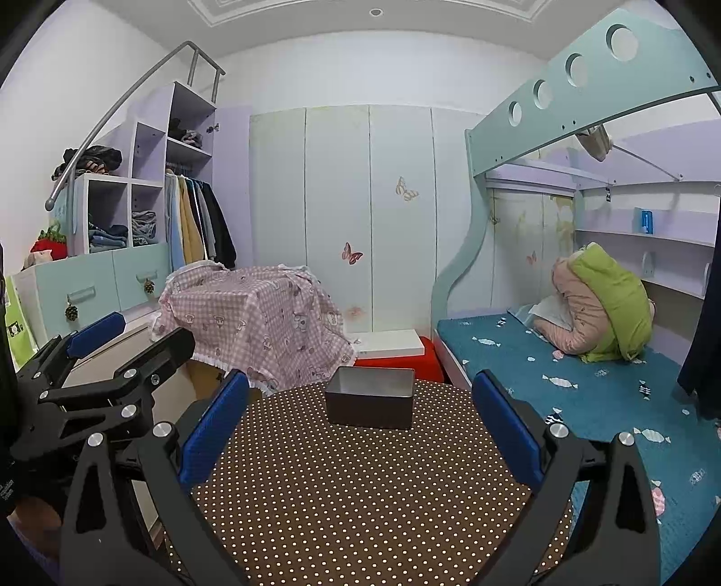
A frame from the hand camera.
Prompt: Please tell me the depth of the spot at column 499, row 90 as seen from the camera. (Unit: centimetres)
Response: 141.3

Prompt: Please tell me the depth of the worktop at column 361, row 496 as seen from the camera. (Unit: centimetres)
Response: 28.4

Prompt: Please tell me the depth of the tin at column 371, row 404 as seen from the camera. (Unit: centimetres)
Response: 41.4

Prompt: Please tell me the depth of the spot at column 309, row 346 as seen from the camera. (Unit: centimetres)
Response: 137.1

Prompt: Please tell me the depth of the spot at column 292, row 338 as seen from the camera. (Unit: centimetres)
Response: 125.3

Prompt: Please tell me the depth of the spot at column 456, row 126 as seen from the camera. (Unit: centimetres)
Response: 148.0

